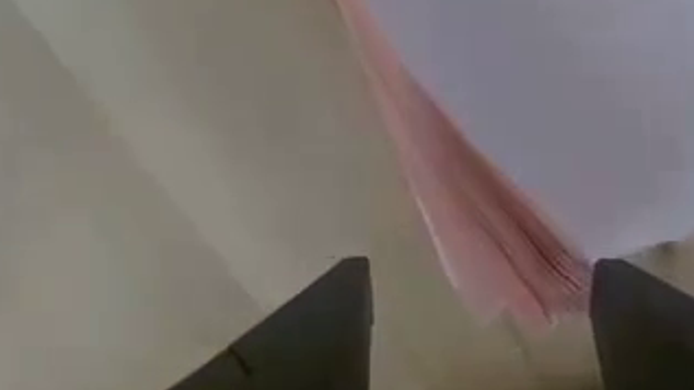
How far is pixel [90, 362] from where the picture was taken? Round it.
Answer:
16 centimeters
distance camera pixel [469, 42]
Round it.
Answer:
11 centimeters
camera to pixel [336, 115] longer than camera to pixel [108, 279]? Write 1 for yes and 0 for no.
Answer:
0
distance camera pixel [193, 139]
Round it.
Answer:
12 centimeters
